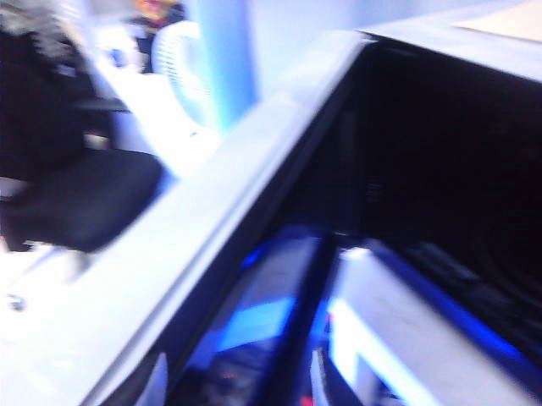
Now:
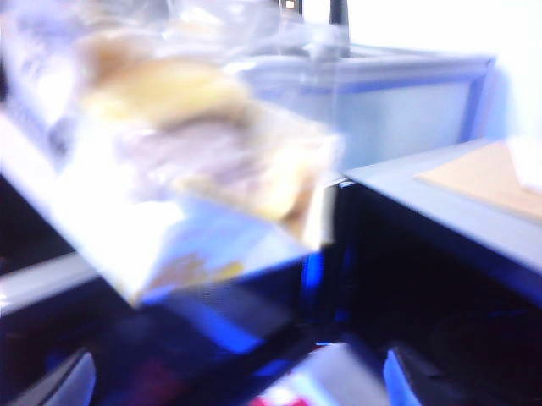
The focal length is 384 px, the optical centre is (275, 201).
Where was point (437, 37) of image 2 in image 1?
out of view
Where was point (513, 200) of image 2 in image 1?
out of view
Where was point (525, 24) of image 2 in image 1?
out of view
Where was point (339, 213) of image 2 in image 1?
[356, 84]
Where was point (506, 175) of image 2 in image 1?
out of view
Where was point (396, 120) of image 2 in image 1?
out of view
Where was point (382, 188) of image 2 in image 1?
[413, 39]
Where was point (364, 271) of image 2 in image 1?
[391, 161]
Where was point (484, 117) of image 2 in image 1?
out of view
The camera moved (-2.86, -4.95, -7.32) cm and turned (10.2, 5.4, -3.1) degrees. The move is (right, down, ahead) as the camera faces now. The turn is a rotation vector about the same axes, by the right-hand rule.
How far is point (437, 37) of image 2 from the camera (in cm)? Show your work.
Same point in image 1: out of view, so can't triangulate
Depth ~ 92.4 cm
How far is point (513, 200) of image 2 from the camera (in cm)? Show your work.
Same point in image 1: out of view, so can't triangulate
Depth ~ 37.6 cm
